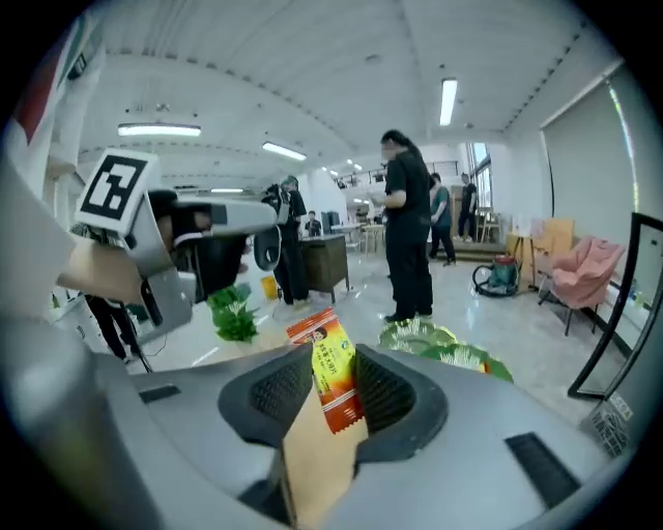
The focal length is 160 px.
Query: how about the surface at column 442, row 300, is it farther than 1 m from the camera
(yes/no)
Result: Yes.
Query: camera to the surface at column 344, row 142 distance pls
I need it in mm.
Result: 3082 mm.
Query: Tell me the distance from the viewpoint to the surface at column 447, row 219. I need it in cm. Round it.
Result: 251 cm.
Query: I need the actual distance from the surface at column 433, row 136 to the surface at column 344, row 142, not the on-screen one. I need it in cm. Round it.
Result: 203 cm.
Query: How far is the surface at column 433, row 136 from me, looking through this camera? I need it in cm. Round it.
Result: 249 cm.
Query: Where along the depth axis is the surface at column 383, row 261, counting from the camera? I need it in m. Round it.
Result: 3.32 m.
